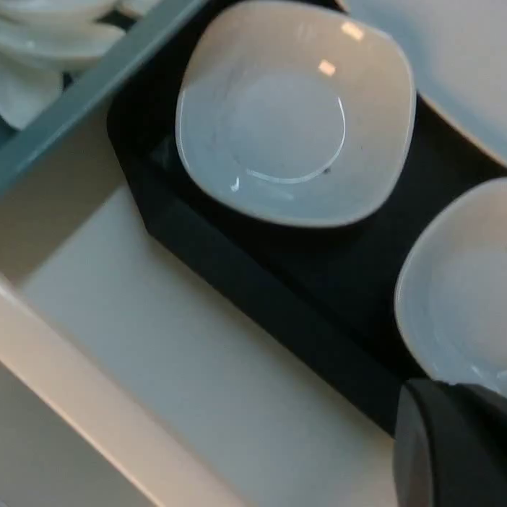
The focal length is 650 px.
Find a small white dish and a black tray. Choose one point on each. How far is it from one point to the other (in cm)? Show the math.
Small white dish: at (298, 94), depth ~ 37.4 cm
Black tray: at (308, 280), depth ~ 36.2 cm
Difference across the image ~ 10.6 cm
Depth difference = 37.4 - 36.2 = 1.2 cm
Distance = sqrt(difference across the image**2 + depth difference**2) = sqrt(10.6**2 + 1.2**2) = 10.7 cm
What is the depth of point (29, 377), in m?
0.21
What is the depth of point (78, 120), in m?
0.28
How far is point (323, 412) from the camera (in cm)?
35.5
